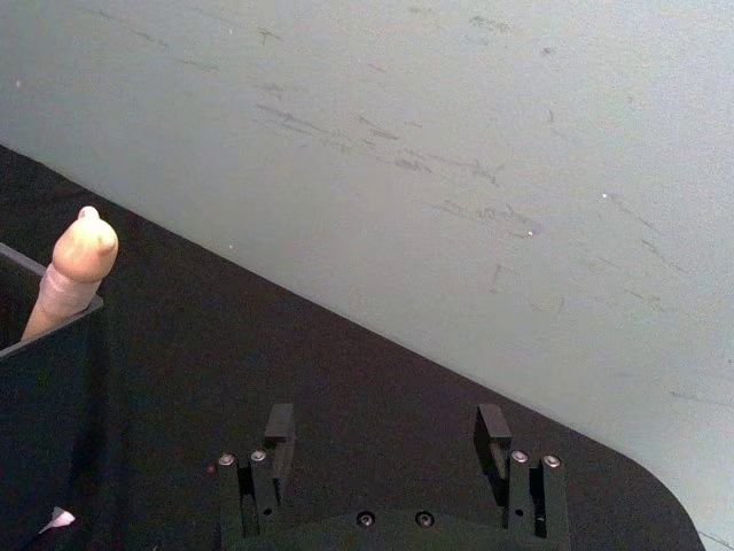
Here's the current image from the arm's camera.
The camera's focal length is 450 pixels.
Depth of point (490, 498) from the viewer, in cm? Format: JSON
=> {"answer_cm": 31.7}
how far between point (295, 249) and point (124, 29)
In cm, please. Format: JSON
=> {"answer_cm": 26.3}
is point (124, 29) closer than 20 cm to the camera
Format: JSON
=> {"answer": false}
